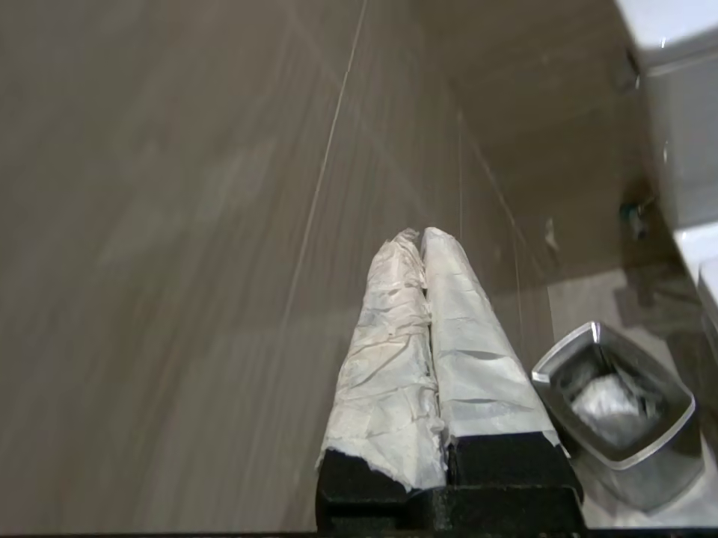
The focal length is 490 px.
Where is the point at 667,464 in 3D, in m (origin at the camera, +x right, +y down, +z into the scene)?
(0.497, 0.316, 0.751)

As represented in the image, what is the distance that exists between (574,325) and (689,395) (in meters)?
0.447

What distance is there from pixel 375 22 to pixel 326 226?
322 millimetres

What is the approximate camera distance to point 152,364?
239 mm

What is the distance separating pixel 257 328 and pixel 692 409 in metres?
0.695

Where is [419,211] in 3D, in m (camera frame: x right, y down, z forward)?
(0.070, -0.066, 0.558)

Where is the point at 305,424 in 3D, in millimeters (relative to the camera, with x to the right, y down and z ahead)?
(-35, 104, 321)

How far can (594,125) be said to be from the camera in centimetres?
85.7

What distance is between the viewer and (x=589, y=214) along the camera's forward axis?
103.1 centimetres

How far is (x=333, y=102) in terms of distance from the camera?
1.451 feet

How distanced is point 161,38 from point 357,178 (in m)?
0.204

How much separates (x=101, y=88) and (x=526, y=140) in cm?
80.8

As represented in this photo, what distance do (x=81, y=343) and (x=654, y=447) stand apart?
75.9 centimetres

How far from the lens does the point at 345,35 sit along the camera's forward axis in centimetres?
49.8

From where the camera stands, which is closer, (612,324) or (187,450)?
(187,450)

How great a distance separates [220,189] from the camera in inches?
11.90

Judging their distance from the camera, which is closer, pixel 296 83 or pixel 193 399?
pixel 193 399

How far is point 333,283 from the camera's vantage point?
383 mm

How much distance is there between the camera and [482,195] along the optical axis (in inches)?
33.53

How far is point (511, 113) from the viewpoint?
2.833ft

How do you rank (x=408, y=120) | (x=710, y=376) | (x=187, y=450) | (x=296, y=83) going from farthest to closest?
(x=710, y=376) → (x=408, y=120) → (x=296, y=83) → (x=187, y=450)

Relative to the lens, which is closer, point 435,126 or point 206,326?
point 206,326

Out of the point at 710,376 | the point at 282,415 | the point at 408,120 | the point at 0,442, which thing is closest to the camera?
the point at 0,442
